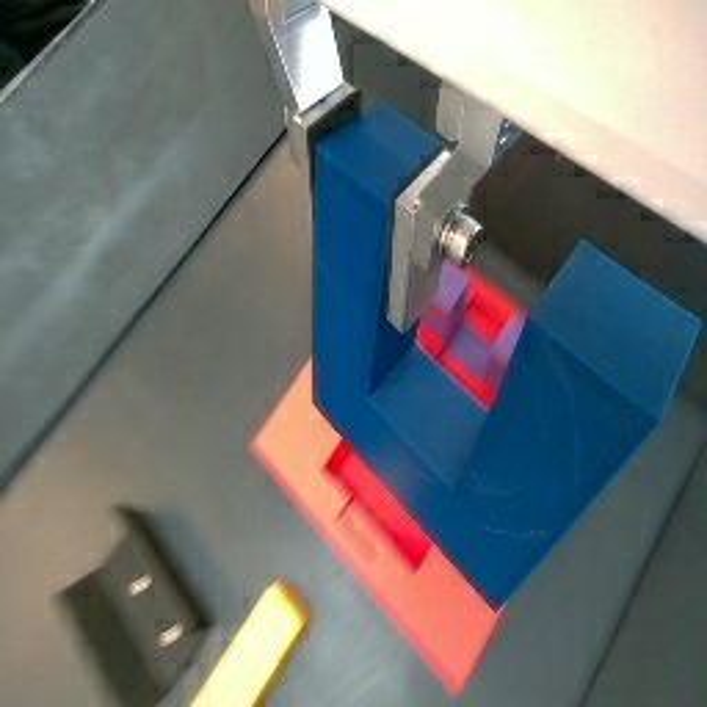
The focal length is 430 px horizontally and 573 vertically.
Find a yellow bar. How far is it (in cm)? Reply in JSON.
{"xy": [258, 653], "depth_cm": 36.6}
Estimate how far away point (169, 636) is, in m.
0.405
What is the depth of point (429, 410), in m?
0.161
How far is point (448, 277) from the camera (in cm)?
36.3
